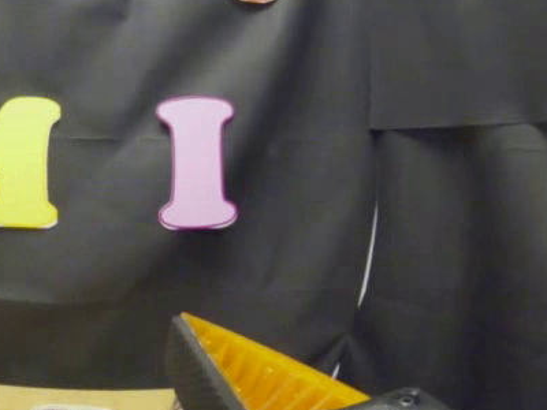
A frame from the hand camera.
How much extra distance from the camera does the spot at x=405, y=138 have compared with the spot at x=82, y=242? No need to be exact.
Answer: roughly 156 mm
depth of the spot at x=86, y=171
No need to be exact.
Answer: roughly 777 mm
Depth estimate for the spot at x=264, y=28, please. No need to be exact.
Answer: roughly 919 mm
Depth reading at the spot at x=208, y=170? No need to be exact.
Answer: roughly 870 mm
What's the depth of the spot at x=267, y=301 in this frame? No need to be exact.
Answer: roughly 952 mm
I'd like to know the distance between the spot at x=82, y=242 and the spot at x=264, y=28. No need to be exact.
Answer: roughly 654 mm
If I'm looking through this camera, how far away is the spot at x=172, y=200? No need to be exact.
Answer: roughly 844 mm
